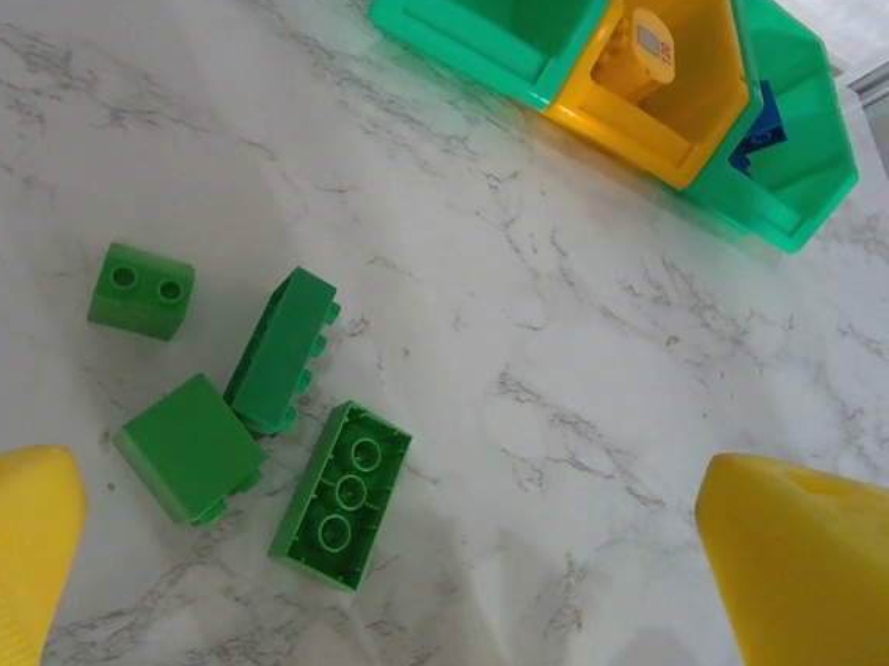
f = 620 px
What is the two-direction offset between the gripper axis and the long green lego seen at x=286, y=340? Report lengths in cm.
left 4.0 cm; down 5.8 cm
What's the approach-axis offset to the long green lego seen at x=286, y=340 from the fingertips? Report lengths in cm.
12.5 cm
